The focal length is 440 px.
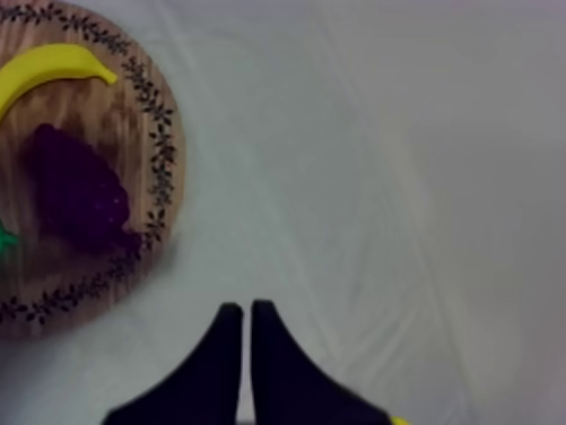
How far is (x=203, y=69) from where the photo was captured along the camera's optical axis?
419 millimetres

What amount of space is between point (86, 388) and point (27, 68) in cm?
27.1

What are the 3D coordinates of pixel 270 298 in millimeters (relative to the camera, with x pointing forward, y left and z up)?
(433, 12, -86)

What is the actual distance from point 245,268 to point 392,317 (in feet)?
0.698

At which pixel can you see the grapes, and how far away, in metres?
[79, 190], 0.300 metres

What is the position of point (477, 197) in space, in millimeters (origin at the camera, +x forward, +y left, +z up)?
(487, -231, 18)

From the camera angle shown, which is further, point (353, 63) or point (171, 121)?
point (353, 63)

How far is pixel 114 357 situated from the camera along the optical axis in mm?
343

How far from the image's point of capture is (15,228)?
12.17 inches

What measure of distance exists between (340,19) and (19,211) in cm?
42.6

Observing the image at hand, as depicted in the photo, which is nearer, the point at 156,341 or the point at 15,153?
the point at 15,153

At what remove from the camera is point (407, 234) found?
1.798 feet

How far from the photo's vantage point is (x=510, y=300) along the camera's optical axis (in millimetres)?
503

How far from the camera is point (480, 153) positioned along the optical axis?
46.4cm

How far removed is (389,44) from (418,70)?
0.048 m

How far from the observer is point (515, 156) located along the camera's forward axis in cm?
43.5

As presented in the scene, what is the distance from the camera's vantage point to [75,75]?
0.334 m

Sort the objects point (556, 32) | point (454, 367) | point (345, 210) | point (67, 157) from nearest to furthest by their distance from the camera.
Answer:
point (67, 157)
point (556, 32)
point (345, 210)
point (454, 367)
